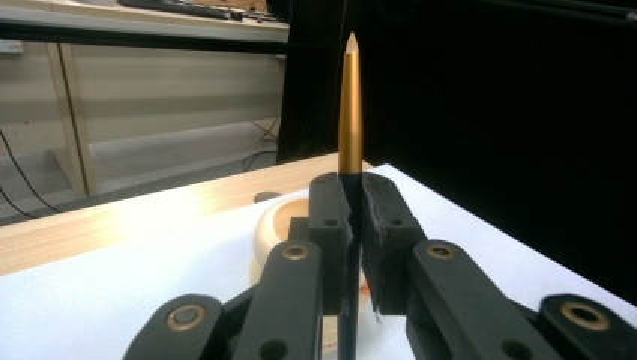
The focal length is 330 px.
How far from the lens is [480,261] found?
0.42 m

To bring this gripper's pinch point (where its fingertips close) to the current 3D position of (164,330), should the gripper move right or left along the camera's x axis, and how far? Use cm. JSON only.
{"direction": "left", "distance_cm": 3.4}

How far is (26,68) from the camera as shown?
1.05 metres

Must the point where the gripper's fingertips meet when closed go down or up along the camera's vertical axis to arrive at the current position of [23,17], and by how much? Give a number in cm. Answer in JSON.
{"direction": "up", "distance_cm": 38.8}

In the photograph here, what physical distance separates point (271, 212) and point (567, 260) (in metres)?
1.07

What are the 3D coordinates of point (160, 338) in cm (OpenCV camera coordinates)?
(-2.5, 2.5, 5.0)

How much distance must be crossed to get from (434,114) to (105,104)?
1257mm

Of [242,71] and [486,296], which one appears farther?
[242,71]

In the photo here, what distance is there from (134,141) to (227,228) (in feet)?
4.97

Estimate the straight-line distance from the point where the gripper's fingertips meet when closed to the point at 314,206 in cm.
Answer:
2.8

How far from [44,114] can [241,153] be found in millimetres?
1006

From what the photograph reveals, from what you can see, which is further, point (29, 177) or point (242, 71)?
point (242, 71)

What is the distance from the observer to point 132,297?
27.7 cm

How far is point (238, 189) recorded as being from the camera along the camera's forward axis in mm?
487

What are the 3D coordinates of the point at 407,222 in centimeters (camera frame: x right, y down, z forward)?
(2.1, 1.0, 7.8)

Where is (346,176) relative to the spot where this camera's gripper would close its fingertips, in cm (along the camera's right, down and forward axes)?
(-0.1, -0.9, -1.1)

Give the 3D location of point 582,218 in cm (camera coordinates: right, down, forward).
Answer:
(74.1, 10.7, 91.0)

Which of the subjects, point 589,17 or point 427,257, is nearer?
point 427,257

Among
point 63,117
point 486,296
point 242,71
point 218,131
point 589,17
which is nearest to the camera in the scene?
point 486,296

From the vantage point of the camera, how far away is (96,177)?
57.10 inches

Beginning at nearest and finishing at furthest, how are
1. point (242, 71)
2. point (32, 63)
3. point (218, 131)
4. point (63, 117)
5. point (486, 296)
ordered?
point (486, 296) < point (32, 63) < point (63, 117) < point (242, 71) < point (218, 131)

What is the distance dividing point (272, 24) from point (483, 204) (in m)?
1.36

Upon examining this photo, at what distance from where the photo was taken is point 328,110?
1.45 m

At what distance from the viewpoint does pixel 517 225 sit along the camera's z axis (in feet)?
3.40

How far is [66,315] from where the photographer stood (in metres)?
0.25

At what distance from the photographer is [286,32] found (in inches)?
66.75

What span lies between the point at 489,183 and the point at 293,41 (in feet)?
2.94
